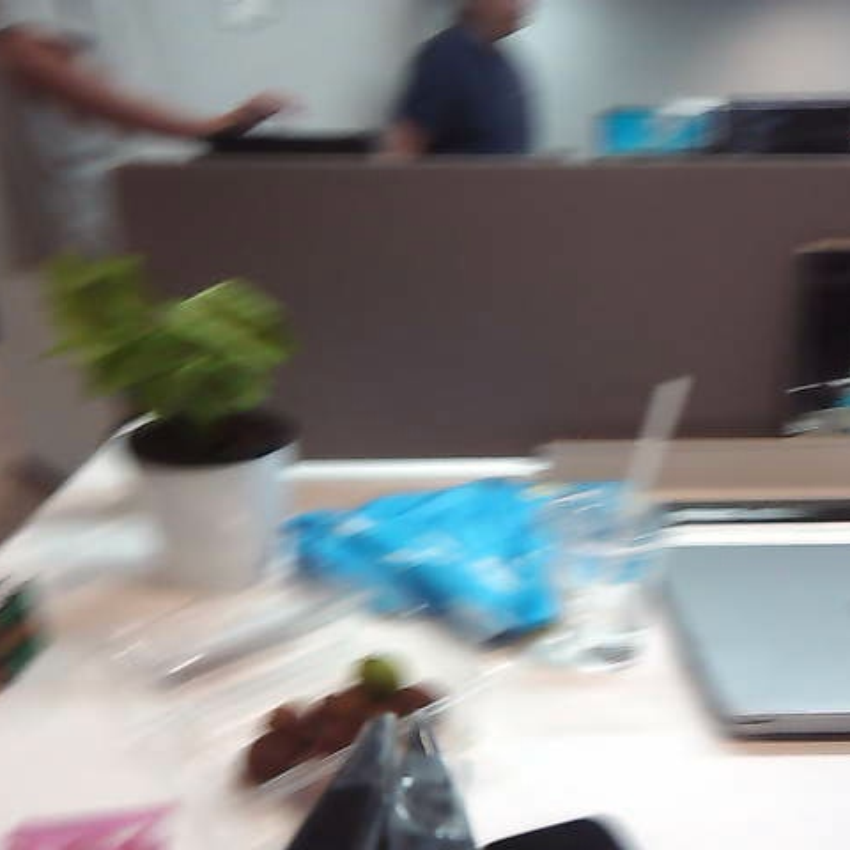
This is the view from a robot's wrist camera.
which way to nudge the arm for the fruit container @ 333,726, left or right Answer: Left
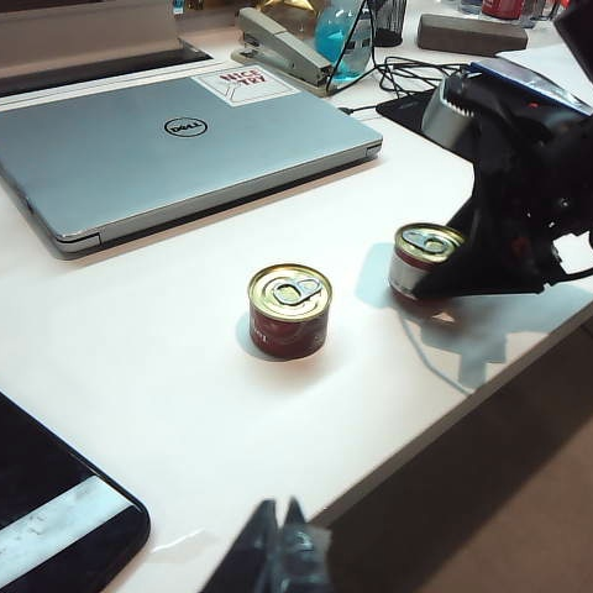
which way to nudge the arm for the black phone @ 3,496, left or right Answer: Left
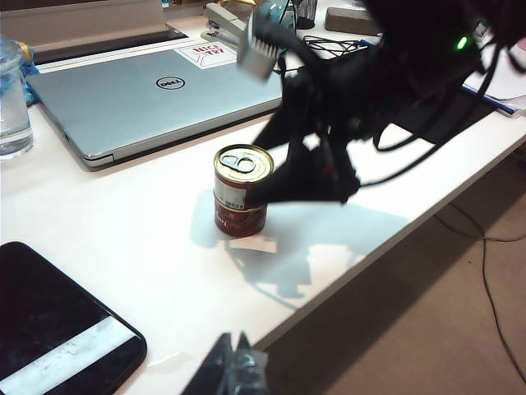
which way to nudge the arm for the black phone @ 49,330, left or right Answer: Left
